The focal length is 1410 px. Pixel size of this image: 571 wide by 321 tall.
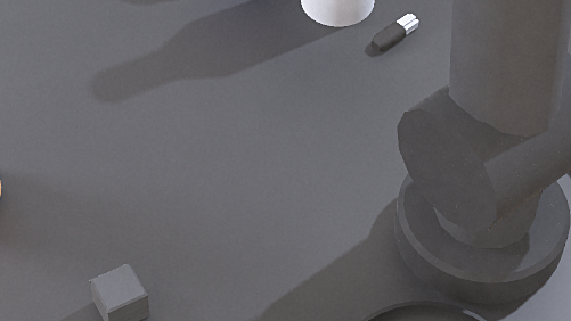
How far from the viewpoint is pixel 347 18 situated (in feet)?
3.704

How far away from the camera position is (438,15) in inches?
45.06

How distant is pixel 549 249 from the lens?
968 millimetres

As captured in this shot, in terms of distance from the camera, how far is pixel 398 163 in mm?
1054

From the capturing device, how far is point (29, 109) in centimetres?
107.9

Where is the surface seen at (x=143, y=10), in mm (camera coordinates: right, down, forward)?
(-116, -122, 1143)

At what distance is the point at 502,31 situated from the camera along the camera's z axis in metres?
0.810

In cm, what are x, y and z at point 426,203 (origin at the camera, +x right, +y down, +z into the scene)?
(9.9, 3.0, 99.0)

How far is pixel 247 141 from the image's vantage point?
1064 mm

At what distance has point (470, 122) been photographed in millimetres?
869

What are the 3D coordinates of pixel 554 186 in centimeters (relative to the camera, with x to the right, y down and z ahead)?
(18.9, 1.8, 100.1)

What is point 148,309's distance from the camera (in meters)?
0.961
